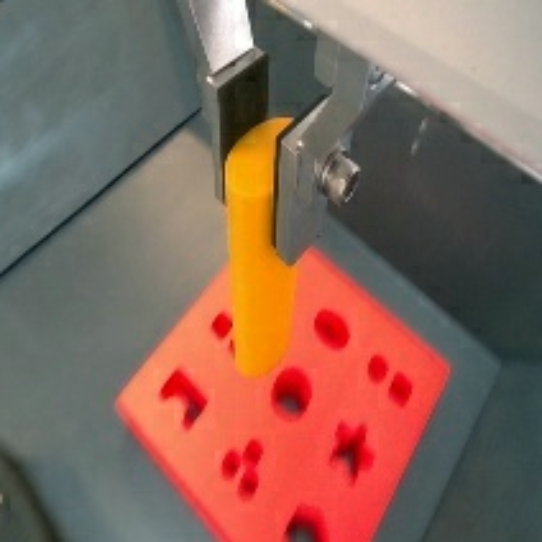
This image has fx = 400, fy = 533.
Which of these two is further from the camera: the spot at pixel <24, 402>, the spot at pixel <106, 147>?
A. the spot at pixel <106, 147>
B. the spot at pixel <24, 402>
A
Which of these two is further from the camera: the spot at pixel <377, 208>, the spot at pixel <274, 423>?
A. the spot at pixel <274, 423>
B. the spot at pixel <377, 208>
B
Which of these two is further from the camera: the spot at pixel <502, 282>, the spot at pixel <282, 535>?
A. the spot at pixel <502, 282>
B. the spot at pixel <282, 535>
A
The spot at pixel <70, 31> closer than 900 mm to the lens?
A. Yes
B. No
A
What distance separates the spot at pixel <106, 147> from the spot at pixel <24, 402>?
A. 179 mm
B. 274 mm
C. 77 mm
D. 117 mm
B
